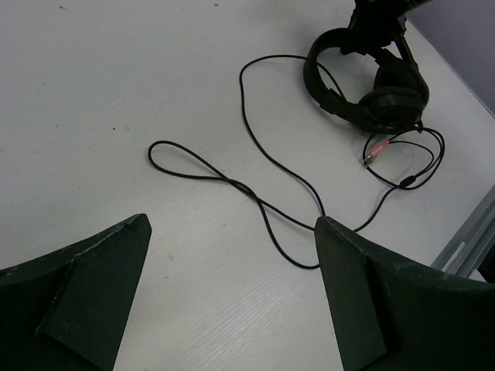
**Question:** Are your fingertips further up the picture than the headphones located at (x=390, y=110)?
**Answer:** No.

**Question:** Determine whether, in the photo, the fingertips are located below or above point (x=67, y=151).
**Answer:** The fingertips appear below point (x=67, y=151) in the photo.

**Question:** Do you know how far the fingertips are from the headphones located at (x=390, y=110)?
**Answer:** It measures 34.4 centimeters.

